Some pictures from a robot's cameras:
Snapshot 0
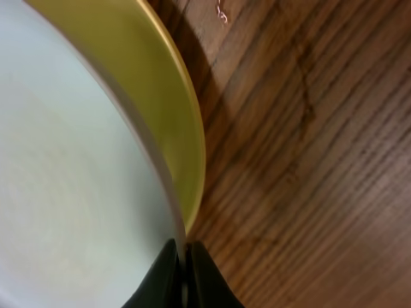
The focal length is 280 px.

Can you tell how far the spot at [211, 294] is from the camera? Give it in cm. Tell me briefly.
Depth: 5.9 centimeters.
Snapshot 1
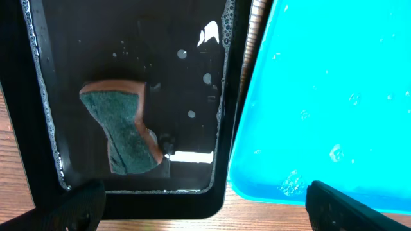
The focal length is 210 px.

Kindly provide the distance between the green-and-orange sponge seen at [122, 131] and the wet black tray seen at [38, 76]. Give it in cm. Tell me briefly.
About 9.0 centimeters.
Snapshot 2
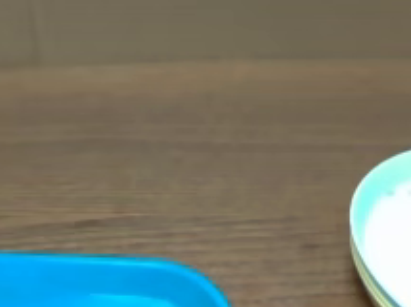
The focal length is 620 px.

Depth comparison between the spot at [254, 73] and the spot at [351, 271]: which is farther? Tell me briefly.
I think the spot at [254, 73].
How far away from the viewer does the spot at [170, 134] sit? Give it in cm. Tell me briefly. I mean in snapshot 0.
The depth is 13.0 centimeters.
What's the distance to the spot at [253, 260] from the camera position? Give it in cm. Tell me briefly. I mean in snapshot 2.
Estimated at 37.8 centimeters.
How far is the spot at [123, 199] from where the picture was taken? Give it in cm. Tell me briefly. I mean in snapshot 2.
Depth: 43.0 centimeters.
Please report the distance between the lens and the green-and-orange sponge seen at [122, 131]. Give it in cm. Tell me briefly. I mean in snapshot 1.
It's about 19.9 centimeters away.
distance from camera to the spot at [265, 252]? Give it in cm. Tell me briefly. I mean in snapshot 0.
It's roughly 15.5 centimeters from the lens.
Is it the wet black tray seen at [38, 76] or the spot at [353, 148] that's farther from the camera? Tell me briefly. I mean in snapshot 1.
It's the spot at [353, 148].
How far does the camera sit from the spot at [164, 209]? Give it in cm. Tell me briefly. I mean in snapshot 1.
I'd say 24.1 centimeters.
